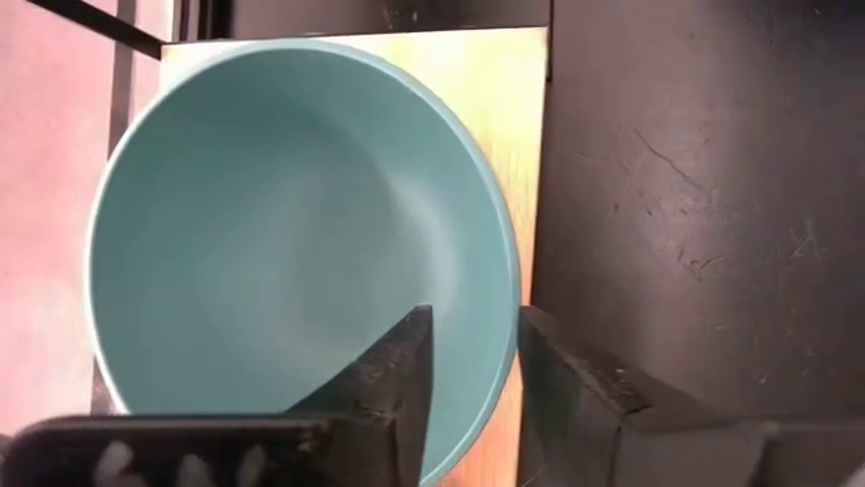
| wrist-cam TCP alignment to the green bowl at <302, 211> | left by 2.6 inches / up by 0.3 inches |
| the green bowl at <302, 211> forward distance from tips along the gripper's axis | 3.1 inches |
